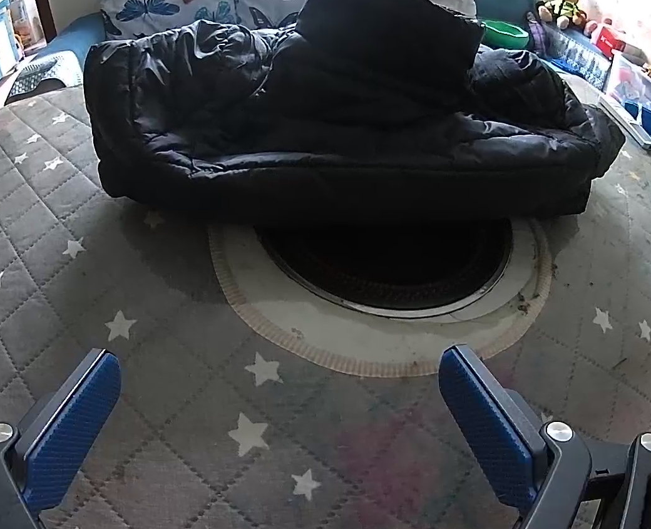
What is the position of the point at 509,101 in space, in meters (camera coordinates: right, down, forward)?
(0.179, -0.148, 0.313)

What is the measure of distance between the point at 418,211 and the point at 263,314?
138mm

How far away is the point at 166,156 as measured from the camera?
250 millimetres

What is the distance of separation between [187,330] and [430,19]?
0.300 meters

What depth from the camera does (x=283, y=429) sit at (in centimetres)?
21.9

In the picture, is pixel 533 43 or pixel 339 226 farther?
pixel 533 43

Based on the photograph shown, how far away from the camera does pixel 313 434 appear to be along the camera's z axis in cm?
21.8

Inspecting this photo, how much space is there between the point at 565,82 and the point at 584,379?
27.2 cm

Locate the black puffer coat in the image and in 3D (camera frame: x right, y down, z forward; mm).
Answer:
[341,128], at (14, -109, 299)

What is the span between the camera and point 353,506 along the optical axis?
0.626 ft

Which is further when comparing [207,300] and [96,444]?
[207,300]

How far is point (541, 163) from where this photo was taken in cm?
26.8

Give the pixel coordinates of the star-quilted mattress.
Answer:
[41,241]

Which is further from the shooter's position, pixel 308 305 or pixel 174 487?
pixel 308 305

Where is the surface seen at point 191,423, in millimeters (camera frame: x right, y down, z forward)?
(-80, 101, 217)

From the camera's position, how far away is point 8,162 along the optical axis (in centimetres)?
37.8

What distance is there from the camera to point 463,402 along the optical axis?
10.1 centimetres

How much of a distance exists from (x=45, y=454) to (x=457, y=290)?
0.280 m

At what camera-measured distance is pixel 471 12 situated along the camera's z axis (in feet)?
5.001
